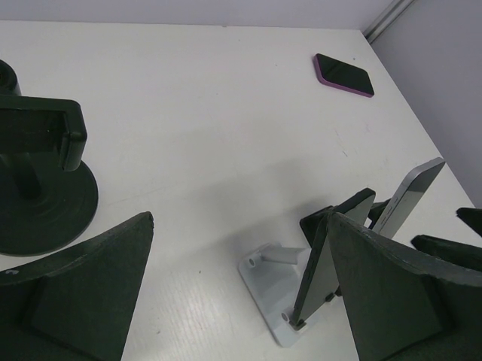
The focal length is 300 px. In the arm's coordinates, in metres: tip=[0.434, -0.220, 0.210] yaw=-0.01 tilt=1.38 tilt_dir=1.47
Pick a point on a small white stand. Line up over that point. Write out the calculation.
Small white stand: at (272, 271)
Going straight down, the gripper lands at: (160, 279)
Gap right in the image ~ 0.130 m
Gap up in the image ~ 0.017 m
Image right, in the arm's axes = (cos(yaw), sin(yaw)) = (cos(-0.01), sin(-0.01)) = (1.000, -0.010)
Image up, in the arm's axes = (-sin(yaw), cos(yaw)) = (0.010, 1.000)
Move = gap right * image right + gap up * image up = 0.130 * (1.000, -0.010) + 0.017 * (0.010, 1.000) = (0.130, 0.016) m
New position = tip + move = (0.434, -0.220) + (0.130, 0.016) = (0.564, -0.204) m
Distance to move = sqrt(0.130**2 + 0.016**2) = 0.131 m
Lined up before moving (within 0.02 m)? 0.131 >= 0.02, so no
